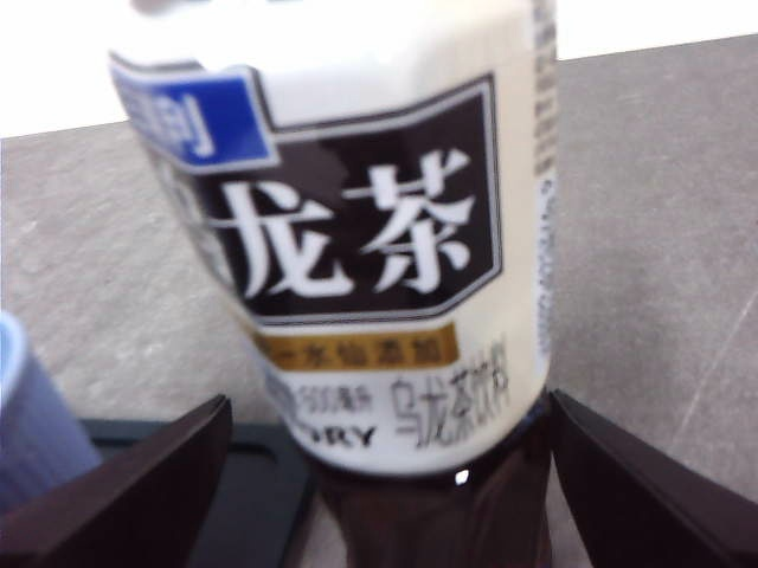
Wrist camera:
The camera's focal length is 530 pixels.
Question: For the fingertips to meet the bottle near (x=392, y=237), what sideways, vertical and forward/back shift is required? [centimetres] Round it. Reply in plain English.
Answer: The bottle near (x=392, y=237) is 0 centimetres left, 5 centimetres up and 4 centimetres back.

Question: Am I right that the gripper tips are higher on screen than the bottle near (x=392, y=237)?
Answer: No.

